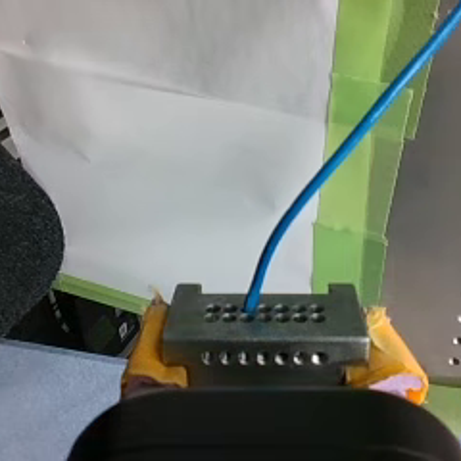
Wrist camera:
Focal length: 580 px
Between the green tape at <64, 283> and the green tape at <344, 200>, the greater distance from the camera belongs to the green tape at <64, 283>.
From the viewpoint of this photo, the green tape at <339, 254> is thirty-five centimetres away.
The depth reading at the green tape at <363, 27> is twenty-five centimetres.
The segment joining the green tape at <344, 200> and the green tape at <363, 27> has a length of ten centimetres.
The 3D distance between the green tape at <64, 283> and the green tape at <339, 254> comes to twenty-six centimetres.
